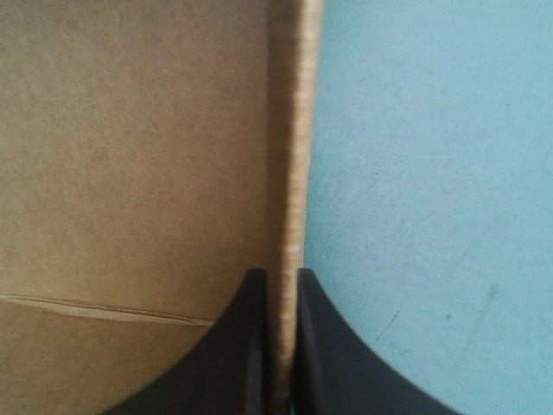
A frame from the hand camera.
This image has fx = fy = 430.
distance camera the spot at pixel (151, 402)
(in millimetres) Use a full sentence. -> From the lens, the spot at pixel (151, 402) is about 61 mm away.
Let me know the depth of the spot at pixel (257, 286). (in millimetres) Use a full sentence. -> The distance from the camera to the spot at pixel (257, 286) comes out to 105 mm.
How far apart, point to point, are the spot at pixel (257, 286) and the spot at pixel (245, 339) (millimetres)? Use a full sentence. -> Measured point to point, the spot at pixel (257, 286) and the spot at pixel (245, 339) are 24 mm apart.
